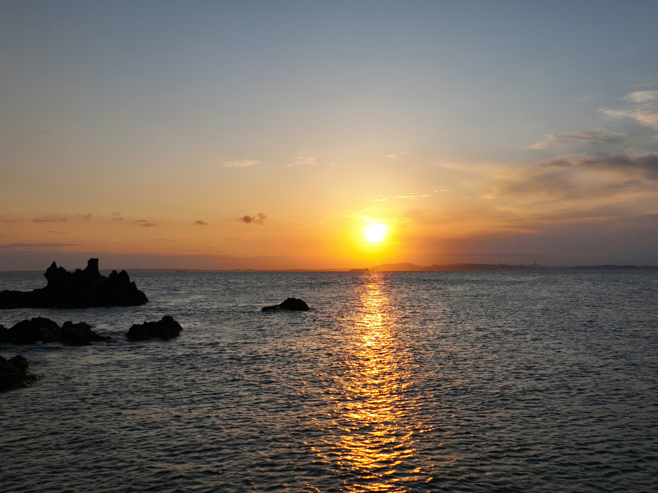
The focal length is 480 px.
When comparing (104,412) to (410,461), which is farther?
(104,412)

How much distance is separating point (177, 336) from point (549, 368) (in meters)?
35.9

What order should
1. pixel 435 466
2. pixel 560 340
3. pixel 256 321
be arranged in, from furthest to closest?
pixel 256 321
pixel 560 340
pixel 435 466

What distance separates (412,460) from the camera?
648 inches

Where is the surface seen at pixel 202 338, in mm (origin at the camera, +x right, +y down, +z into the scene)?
(-12567, 9299, 48992)

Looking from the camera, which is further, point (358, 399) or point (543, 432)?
point (358, 399)

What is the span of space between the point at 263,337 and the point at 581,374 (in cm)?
3004

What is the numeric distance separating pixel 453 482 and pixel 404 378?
14.9 metres

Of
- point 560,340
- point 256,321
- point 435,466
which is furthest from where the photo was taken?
point 256,321

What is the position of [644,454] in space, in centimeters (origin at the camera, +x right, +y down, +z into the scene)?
(1143, 757, 1633)

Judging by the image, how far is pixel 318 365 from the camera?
111 ft

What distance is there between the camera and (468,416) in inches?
830

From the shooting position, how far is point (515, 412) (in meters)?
21.5

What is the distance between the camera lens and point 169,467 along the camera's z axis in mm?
16663

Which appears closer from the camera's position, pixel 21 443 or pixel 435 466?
pixel 435 466

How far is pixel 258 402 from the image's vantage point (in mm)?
24515

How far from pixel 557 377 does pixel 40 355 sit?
126ft

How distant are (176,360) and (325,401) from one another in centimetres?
1694

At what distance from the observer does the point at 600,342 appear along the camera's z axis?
4181cm

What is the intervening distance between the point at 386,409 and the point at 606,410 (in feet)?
34.1

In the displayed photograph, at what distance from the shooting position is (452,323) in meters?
59.9

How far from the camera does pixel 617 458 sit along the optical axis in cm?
1609

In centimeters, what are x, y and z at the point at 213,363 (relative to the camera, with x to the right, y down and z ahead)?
(-833, 859, 3570)
